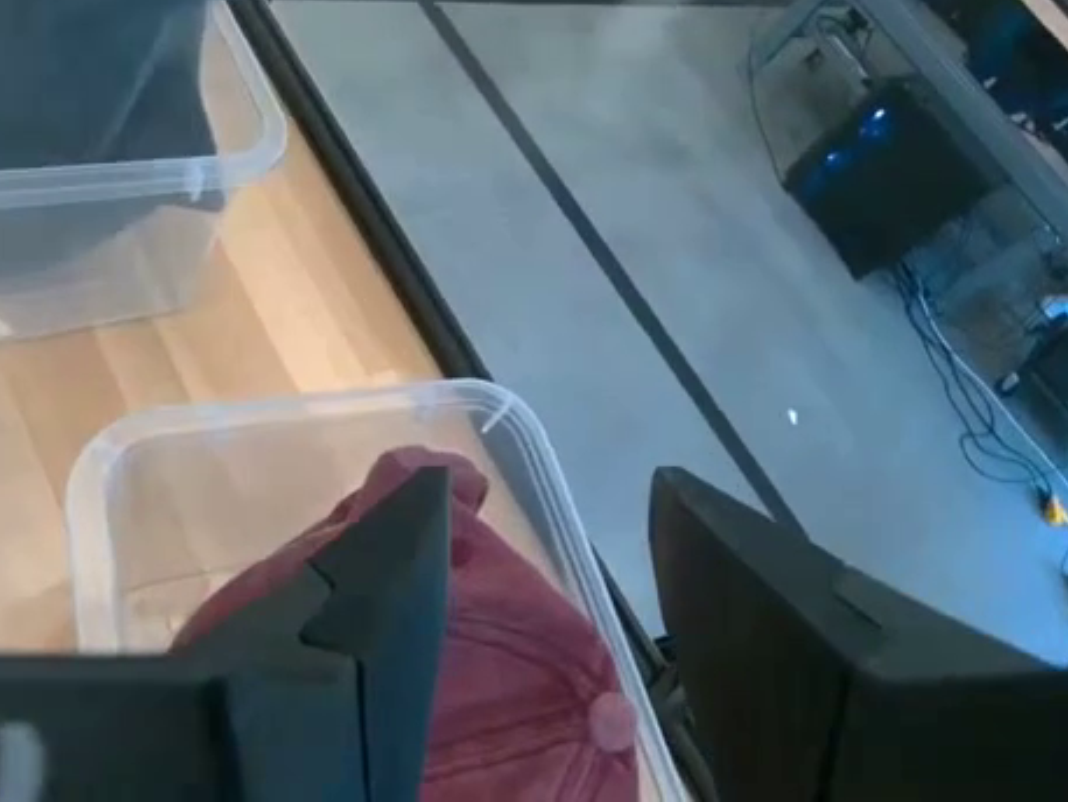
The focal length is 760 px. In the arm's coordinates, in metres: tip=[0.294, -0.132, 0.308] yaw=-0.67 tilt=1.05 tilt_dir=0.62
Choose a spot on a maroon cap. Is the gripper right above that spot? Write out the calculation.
Maroon cap: at (532, 716)
Where the gripper would land: (205, 789)
Gap right in the picture ≈ 0.072 m
Gap up in the picture ≈ 0.005 m
Picture right, in the arm's axes = (cos(yaw), sin(yaw)) = (cos(-0.67), sin(-0.67)) = (0.784, -0.621)
Picture up, in the arm's axes = (-sin(yaw), cos(yaw)) = (0.621, 0.784)
Move = gap right * picture right + gap up * picture up = 0.072 * (0.784, -0.621) + 0.005 * (0.621, 0.784) = (0.060, -0.041) m
Target = tip + move = (0.294, -0.132) + (0.060, -0.041) = (0.354, -0.173) m
Length of the move = sqrt(0.060^2 + (-0.041)^2) = 0.073 m
Lined up (within 0.02 m)? 0.073 >= 0.02, so no
